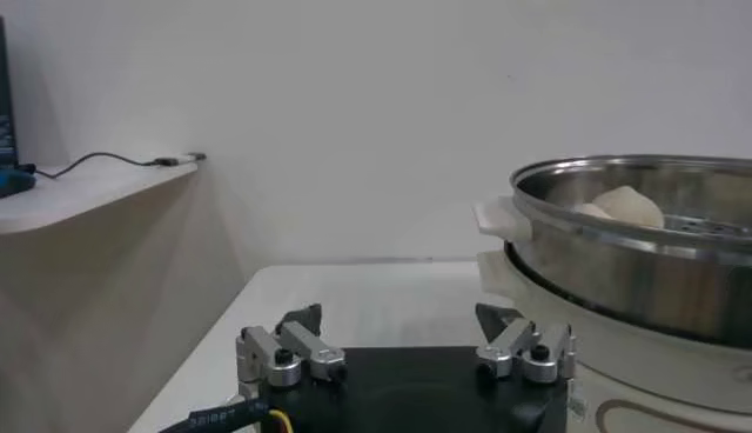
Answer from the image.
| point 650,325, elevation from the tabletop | 156 mm. |
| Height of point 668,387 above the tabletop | 109 mm. |
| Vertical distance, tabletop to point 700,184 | 193 mm. |
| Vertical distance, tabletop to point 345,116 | 265 mm. |
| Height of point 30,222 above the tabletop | 203 mm. |
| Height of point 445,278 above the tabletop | 0 mm. |
